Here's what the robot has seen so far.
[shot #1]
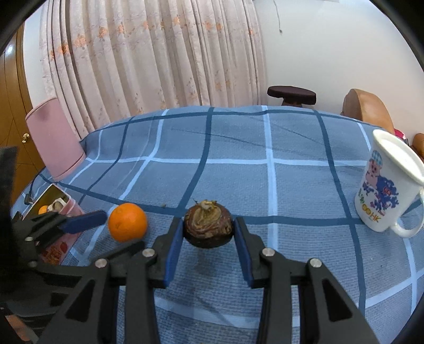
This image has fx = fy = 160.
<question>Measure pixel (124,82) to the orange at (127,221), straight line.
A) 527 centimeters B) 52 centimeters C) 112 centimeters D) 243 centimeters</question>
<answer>C)</answer>
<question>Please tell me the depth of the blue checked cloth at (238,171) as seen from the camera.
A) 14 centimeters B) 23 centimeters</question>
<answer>B)</answer>
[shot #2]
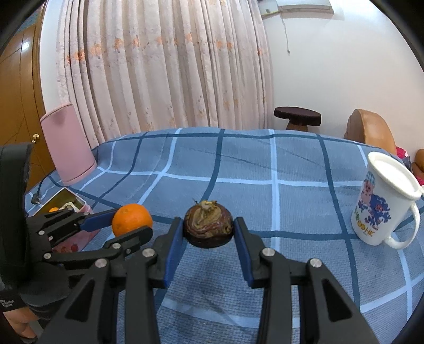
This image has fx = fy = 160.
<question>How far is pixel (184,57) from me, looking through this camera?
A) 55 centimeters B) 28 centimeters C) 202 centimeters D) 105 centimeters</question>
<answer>D)</answer>
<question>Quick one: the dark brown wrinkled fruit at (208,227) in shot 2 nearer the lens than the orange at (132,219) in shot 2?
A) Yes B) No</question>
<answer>A)</answer>
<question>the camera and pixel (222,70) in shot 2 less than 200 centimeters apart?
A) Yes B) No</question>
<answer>A)</answer>
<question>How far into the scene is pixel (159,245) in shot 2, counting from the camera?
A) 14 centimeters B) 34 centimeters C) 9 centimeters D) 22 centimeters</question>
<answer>C)</answer>
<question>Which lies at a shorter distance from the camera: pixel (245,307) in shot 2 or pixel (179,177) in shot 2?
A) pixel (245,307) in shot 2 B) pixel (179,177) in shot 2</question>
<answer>A)</answer>
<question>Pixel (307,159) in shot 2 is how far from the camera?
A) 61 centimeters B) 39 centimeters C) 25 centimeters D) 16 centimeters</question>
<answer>C)</answer>
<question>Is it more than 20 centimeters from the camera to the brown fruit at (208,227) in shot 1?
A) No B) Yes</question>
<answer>A)</answer>
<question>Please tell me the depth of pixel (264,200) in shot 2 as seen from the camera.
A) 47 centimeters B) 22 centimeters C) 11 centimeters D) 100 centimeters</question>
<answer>B)</answer>
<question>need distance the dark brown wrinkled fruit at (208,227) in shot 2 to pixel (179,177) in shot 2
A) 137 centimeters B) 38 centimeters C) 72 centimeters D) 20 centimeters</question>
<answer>D)</answer>
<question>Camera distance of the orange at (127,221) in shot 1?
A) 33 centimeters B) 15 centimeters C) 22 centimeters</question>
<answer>B)</answer>
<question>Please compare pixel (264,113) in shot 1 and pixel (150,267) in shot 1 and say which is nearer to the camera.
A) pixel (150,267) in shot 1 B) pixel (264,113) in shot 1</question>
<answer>A)</answer>
